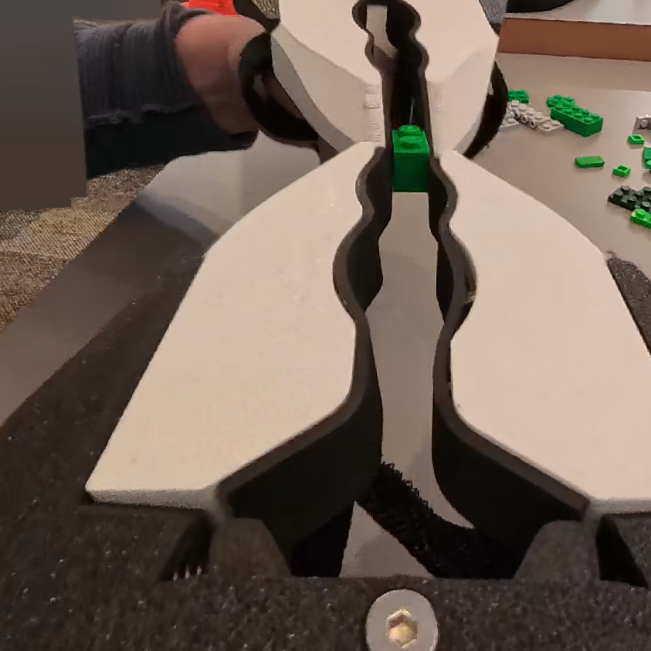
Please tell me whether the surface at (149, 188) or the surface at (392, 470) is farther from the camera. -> surface at (149, 188)
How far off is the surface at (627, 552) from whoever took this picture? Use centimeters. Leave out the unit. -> 6.1
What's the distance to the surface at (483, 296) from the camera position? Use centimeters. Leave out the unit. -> 8.7
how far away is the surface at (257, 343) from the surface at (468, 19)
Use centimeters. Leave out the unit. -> 13.4
